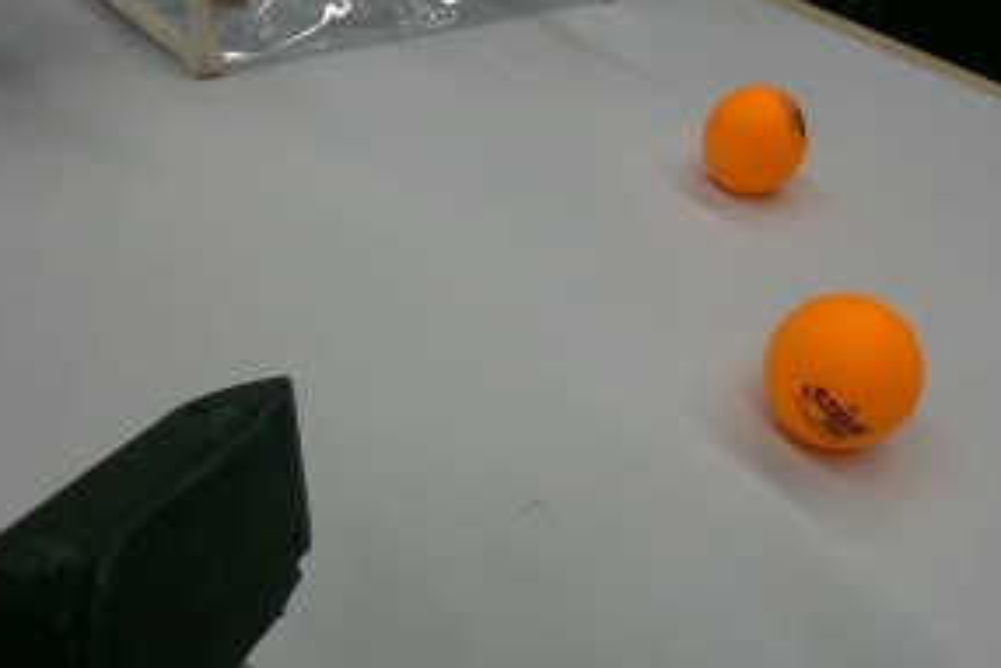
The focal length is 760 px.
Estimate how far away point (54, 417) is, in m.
0.178
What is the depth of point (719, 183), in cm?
30.4
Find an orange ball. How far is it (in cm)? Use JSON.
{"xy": [841, 358], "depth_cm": 18.1}
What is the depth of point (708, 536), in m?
0.179
